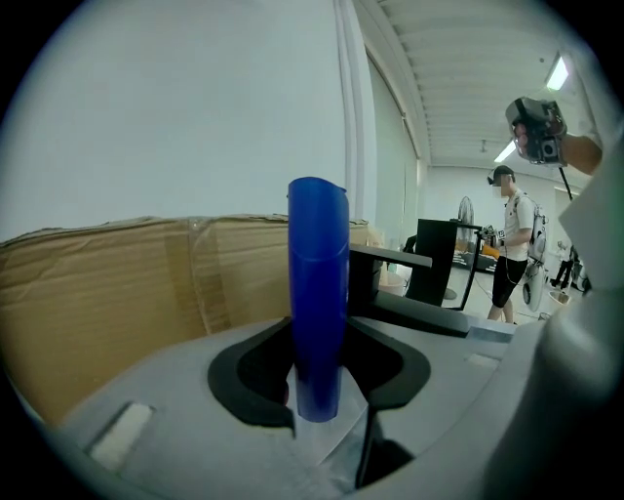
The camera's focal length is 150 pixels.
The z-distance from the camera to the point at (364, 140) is 30 centimeters.
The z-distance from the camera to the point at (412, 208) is 256 centimeters.
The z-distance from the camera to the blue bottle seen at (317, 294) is 8 centimeters.
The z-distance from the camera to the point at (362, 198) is 32 centimeters.
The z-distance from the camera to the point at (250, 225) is 13 centimeters.
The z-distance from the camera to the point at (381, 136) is 97 centimeters.
